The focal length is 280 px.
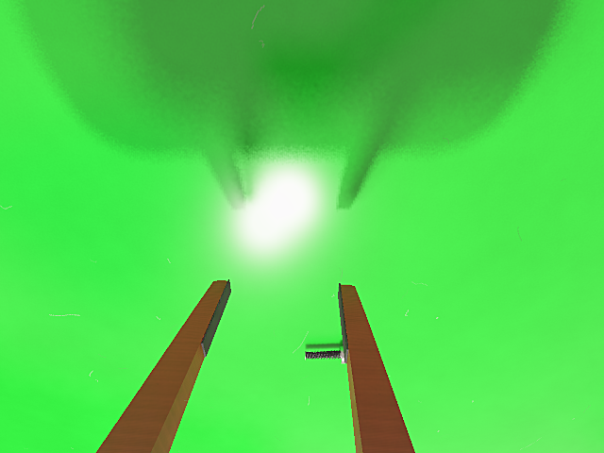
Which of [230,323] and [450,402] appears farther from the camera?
[450,402]

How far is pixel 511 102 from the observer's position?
0.119m

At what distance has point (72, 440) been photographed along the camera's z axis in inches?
9.94

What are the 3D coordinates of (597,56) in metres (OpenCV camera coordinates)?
(0.118, -0.068, 0.111)

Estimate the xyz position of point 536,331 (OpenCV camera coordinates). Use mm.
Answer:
(158, 71, 186)

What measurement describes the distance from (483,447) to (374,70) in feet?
1.120

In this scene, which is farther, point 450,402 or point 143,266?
point 450,402

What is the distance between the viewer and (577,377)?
210 millimetres

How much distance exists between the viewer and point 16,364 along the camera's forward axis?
7.91 inches

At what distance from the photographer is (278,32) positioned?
4.19 inches

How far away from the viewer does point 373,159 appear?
0.130 m

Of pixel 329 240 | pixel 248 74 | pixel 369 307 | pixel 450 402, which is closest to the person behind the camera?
pixel 248 74

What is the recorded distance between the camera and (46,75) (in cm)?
11.3

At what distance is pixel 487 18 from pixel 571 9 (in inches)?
1.21

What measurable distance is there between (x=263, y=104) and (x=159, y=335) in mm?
164

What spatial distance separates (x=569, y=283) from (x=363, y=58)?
0.586 feet

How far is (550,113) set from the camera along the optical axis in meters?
0.121
